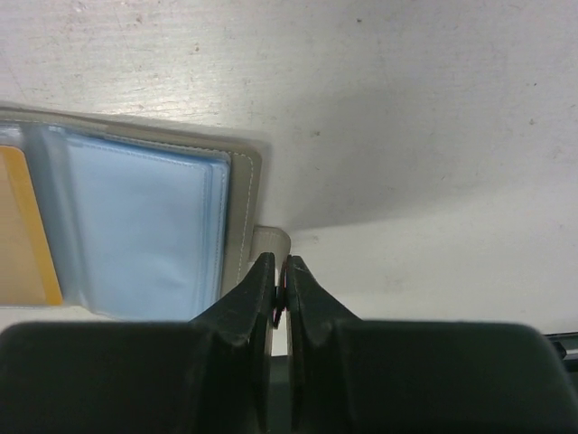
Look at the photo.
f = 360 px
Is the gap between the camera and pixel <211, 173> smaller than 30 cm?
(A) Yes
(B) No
A

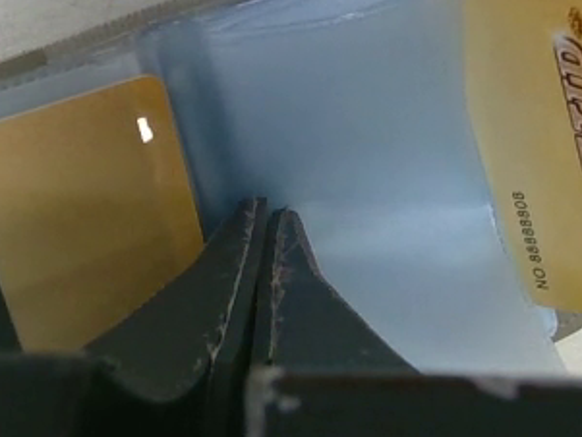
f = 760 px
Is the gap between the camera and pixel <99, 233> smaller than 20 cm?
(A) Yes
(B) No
A

